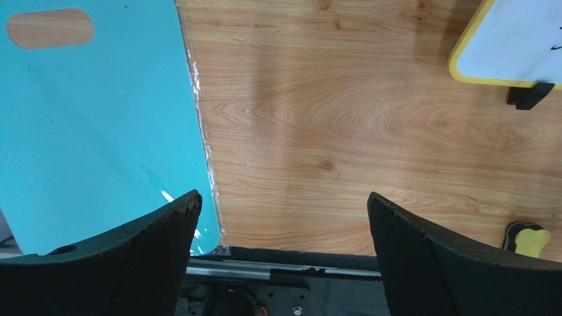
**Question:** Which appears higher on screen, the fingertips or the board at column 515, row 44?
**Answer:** the board at column 515, row 44

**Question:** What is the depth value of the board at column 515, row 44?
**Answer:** approx. 222 mm

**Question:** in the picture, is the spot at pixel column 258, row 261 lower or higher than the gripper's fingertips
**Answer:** lower

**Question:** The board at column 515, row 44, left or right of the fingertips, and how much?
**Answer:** 181 mm right

